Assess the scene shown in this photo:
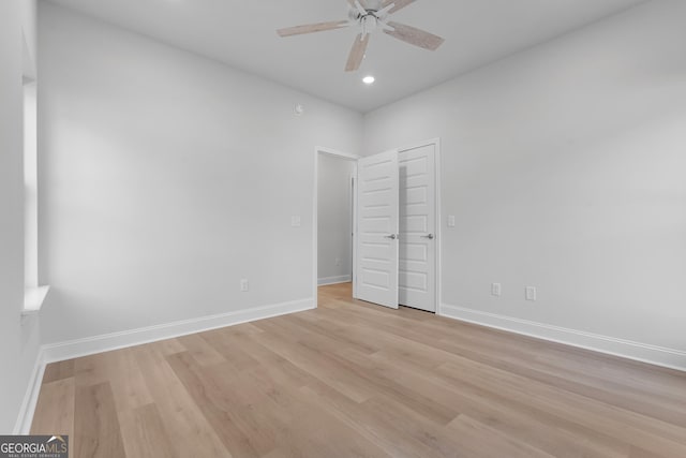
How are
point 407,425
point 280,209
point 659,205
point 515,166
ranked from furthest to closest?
point 280,209, point 515,166, point 659,205, point 407,425

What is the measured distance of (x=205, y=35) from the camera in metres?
2.83

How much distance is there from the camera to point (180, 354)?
2.51 meters

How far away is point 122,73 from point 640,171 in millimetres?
4509

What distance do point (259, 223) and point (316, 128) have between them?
1.57 meters

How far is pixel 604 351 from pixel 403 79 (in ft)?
11.3

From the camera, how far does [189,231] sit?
3.04 meters

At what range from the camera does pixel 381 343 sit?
2754 mm

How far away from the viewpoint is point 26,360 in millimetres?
1684

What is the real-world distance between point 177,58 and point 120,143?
1.05 meters

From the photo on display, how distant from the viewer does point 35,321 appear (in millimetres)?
2080

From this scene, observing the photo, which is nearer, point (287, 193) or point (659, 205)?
point (659, 205)

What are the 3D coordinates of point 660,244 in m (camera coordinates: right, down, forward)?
(2.49, 0.12, 2.34)

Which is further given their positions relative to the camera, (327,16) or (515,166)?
(515,166)

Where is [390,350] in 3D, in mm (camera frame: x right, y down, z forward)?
(417, 1058, 2605)

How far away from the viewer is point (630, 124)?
2467 mm

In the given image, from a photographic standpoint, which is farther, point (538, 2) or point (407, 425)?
point (538, 2)

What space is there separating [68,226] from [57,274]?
382 millimetres

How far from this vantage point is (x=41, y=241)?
2312 millimetres

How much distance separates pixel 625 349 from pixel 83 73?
200 inches

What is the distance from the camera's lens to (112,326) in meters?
2.61

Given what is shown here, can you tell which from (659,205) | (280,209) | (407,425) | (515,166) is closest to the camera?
(407,425)

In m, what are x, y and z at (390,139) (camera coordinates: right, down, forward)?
(0.70, -1.30, 4.36)
